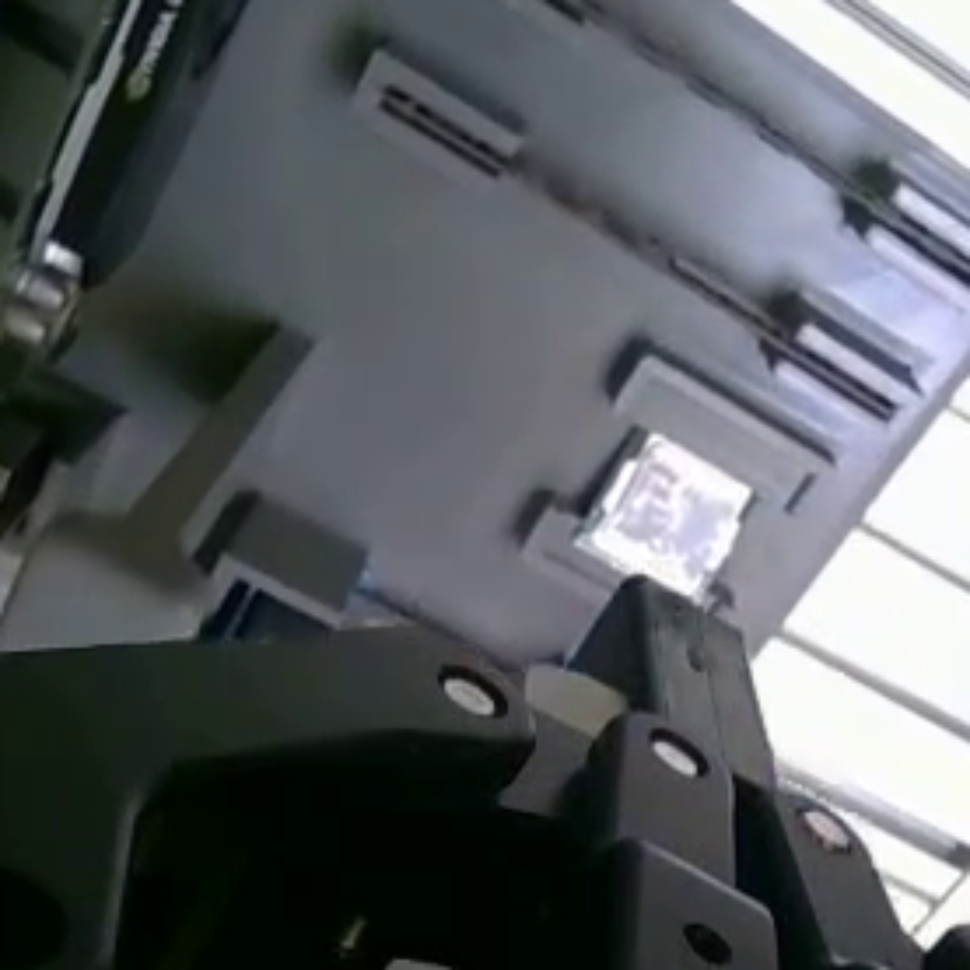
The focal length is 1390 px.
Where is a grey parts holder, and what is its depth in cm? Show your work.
Location: (569, 218)
Opposite edges: (351, 537), (719, 4)
Apparent span = sqrt((719 - 351)^2 + (537 - 4)^2) = 648 px
Actual span: about 15.8 cm
Distance from the camera = focal length * actual span / apparent span = 1390 * 15.8 / 648 = 33.9 cm
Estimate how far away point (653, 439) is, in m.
0.350
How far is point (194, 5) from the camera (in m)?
0.243
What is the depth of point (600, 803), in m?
0.109
